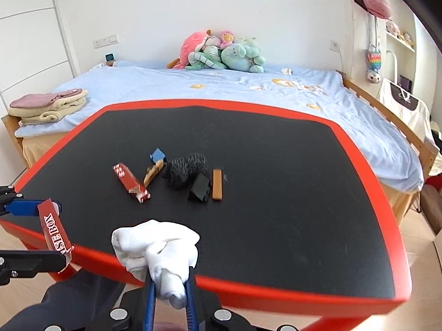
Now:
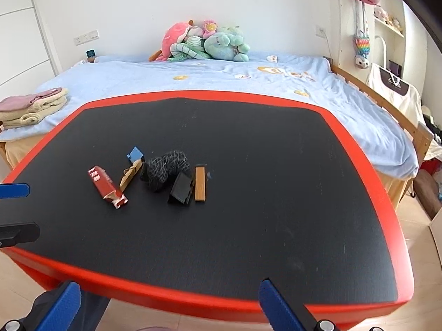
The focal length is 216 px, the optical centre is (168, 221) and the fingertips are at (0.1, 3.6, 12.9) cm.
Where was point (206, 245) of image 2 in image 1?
[222, 238]
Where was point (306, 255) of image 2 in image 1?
[310, 251]
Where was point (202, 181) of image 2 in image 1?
[219, 182]
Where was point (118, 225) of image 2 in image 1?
[141, 216]
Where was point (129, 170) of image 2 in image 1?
[152, 169]
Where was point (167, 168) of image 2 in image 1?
[188, 168]
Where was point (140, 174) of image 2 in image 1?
[163, 173]
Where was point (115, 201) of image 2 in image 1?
[139, 195]
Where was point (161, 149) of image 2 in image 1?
[181, 151]
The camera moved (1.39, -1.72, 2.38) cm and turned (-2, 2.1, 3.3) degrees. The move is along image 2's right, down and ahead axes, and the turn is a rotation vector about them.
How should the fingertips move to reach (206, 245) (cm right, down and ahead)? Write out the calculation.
Same point in image 1: (222, 238)
Lens distortion: small
Corrected for the turn = (222, 238) rotated by (2, -2.1, -3.3) degrees = (214, 227)
Shift in y = 227 − 245 = -18 px
Pixels from centre = 227 − 221 = 6 px
Depth = (focal length × move down − pixels from centre × move ahead) / shift = (216 × (-1.72) − 6 × 2.38) / (-18) = (-371.52 − 14.28) / (-18) = -385.8 / (-18) = 21.4 cm
Right of the camera ≈ 3.9 cm
Down from the camera ≈ 2.5 cm
Offset = (right, down, depth) − fingertips = (3.9, 2.5, 21.4) − (0.1, 3.6, 12.9) = (3.8, -1.1, 8.5) cm
Would the fingertips close on that exact spot? no
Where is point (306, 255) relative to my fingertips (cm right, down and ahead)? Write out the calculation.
Same point in image 1: (310, 251)
Lens distortion: too large to triangulate
Estimated depth ≈ 18.3 cm
Right of the camera ≈ 13.9 cm
Down from the camera ≈ 3.4 cm
Offset = (right, down, depth) − fingertips = (13.9, 3.4, 18.3) − (0.1, 3.6, 12.9) = (13.8, -0.2, 5.4) cm
Would the fingertips close on that exact spot? no
